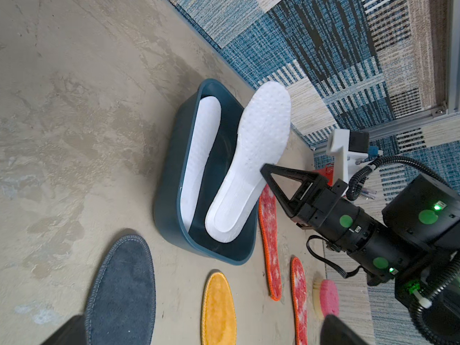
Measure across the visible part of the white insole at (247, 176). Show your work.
Physical size: about 23.8 cm
Edge pixels: (224, 242), (280, 84)
Size in the image = sqrt((280 - 224)^2 + (242 - 84)^2) = 168 px
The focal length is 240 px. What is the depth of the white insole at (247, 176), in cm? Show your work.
Depth = focal length * physical size / size in the image = 240 * 23.8 / 168 = 34.0 cm
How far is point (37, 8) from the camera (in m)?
0.250
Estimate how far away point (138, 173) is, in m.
0.305
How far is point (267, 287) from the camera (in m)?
0.483
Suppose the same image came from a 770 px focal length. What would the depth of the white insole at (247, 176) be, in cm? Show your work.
Depth = focal length * physical size / size in the image = 770 * 23.8 / 168 = 109.1 cm
